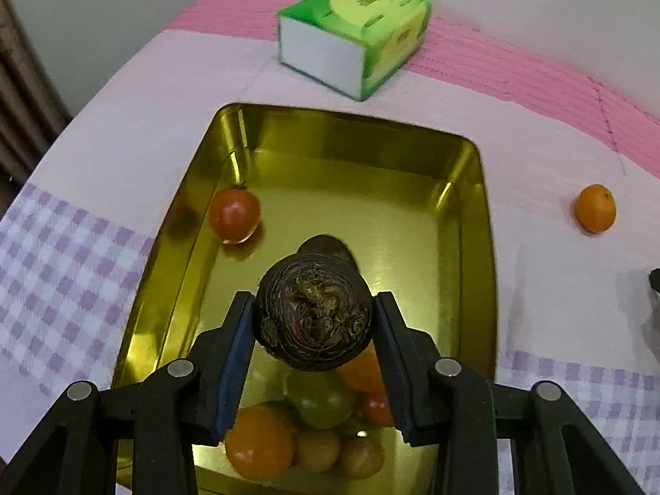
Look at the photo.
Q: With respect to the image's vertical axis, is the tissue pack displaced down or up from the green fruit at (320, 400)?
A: up
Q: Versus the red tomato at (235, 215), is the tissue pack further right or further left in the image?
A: right
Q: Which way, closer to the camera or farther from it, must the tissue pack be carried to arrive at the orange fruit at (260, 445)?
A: closer
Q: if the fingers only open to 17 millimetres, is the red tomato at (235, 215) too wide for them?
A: yes
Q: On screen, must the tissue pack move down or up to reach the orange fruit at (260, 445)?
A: down
